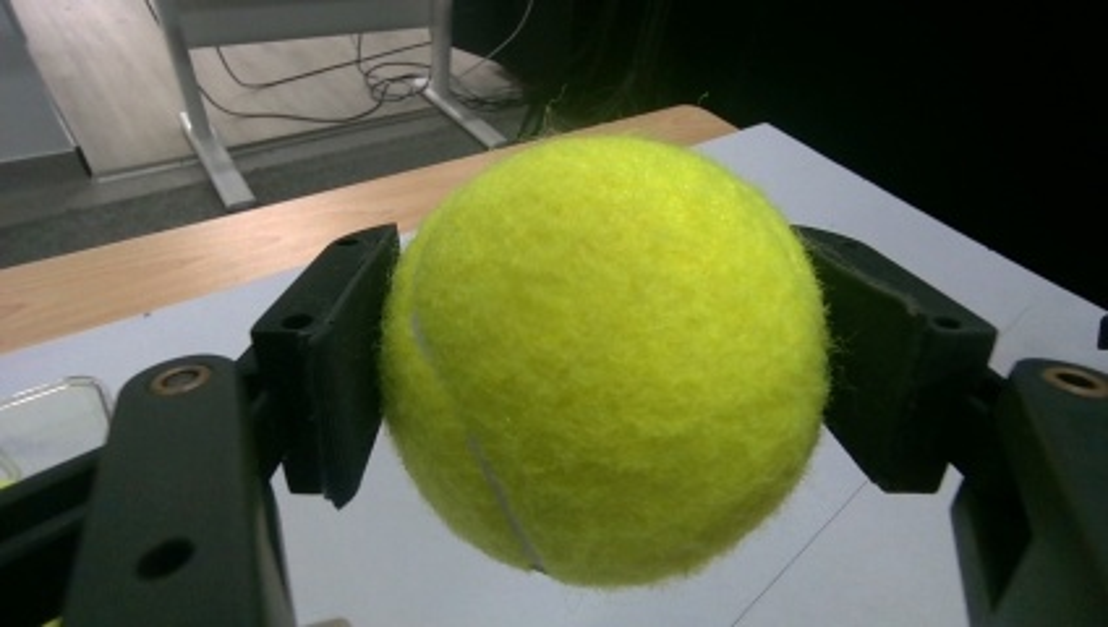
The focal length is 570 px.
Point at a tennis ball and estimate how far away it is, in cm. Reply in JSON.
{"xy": [602, 359], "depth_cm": 7.2}
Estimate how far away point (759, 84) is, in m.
1.407
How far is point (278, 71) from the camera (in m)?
2.025
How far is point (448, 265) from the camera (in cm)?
8.2
